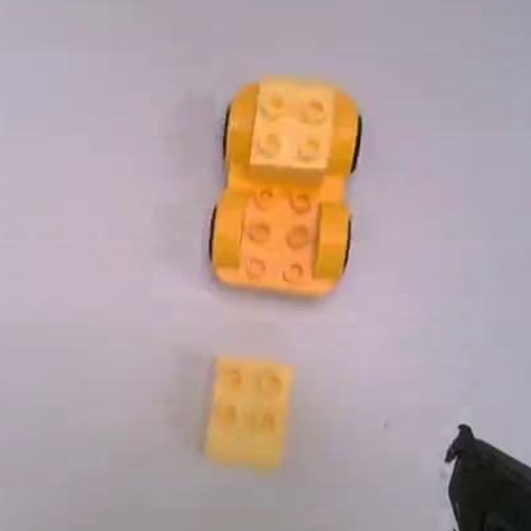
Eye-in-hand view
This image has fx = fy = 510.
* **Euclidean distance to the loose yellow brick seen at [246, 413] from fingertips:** 11.8 cm
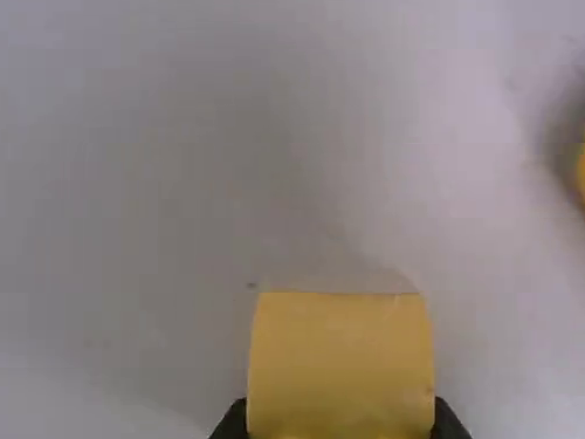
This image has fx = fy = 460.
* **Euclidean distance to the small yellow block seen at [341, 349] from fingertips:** 2.7 cm
